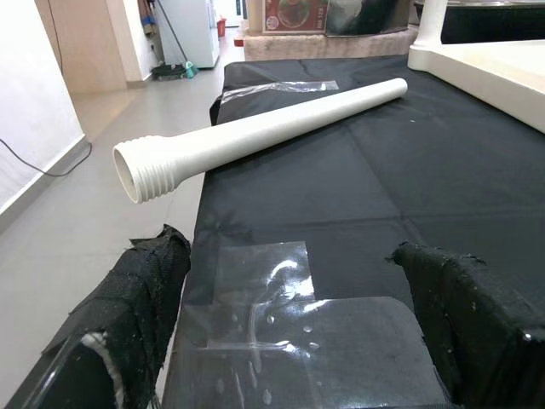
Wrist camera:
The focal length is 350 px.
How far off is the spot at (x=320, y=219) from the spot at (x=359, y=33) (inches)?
Somewhere around 36.5 inches.
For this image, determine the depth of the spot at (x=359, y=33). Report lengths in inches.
Estimated at 39.5 inches.
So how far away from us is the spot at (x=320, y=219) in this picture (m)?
Roughly 0.260 metres from the viewpoint.
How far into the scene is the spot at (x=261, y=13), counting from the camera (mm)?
1015 millimetres from the camera.
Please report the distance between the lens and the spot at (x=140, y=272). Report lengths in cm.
7.3 centimetres.
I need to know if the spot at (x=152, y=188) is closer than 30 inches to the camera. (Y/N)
Y
